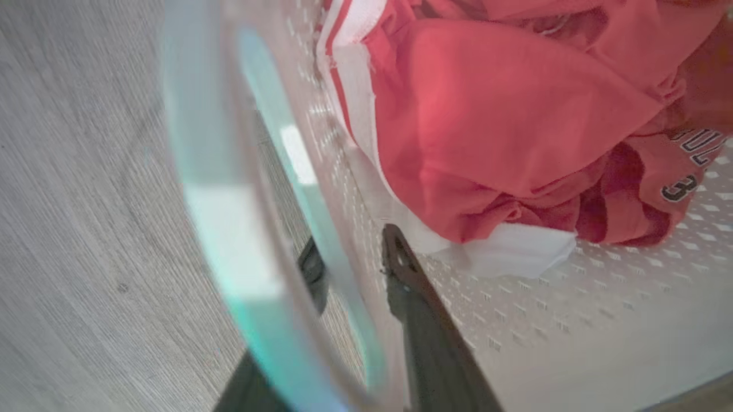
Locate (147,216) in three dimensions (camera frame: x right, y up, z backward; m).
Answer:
(-0.180, -0.015, -0.228)

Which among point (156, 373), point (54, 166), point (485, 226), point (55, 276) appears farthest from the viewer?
point (156, 373)

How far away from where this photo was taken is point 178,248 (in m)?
0.24

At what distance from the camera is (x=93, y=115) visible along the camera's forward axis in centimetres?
20.0

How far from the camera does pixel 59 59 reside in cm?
18.5

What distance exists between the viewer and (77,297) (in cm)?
24.7

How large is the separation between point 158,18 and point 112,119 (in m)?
0.08

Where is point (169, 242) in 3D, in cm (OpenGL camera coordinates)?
(-16.7, -3.8, -23.6)

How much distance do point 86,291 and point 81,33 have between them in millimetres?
218

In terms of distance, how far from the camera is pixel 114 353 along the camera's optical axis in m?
0.27

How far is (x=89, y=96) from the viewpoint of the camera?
195 mm

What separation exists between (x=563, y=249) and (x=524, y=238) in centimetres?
3.2

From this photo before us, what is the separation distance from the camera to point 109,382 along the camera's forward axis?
0.28 meters

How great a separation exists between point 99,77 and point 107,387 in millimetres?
319

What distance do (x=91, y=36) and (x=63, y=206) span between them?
5.42 inches

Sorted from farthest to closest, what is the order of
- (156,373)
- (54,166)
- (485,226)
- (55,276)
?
(156,373)
(55,276)
(54,166)
(485,226)

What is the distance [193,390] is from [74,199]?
22.6cm

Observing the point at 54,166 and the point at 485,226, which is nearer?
the point at 485,226

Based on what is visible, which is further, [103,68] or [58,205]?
[58,205]

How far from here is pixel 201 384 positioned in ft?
0.96

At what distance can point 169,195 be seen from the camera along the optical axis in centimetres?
22.4

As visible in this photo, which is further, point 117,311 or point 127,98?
point 117,311

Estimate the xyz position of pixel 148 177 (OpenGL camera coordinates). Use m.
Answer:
(-0.171, 0.017, -0.218)
